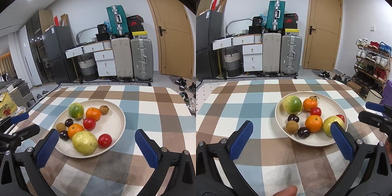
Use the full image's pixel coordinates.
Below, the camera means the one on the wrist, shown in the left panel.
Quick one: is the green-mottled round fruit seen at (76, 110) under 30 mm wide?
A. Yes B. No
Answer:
B.
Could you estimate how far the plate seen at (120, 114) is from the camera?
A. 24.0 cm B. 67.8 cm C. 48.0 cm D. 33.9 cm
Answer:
A.
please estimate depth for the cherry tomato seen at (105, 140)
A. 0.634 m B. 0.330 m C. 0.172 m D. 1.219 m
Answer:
C.
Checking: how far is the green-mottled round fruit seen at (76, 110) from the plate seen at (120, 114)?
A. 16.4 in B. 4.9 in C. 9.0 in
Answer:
B.
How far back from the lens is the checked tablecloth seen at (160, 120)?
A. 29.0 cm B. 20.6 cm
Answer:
B.
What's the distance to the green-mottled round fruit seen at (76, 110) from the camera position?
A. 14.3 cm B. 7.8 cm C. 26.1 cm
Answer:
C.
